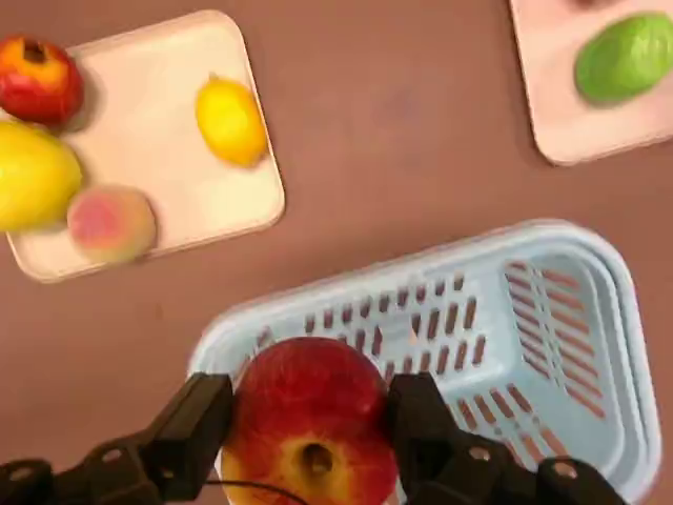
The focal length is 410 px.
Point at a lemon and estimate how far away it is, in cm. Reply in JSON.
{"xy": [229, 121], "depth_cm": 36.8}
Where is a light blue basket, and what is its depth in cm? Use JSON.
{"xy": [519, 318], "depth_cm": 43.5}
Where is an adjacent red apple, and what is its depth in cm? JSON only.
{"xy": [307, 437], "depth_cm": 12.1}
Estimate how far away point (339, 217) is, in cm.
44.3
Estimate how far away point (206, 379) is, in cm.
13.1
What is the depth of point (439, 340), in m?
0.465
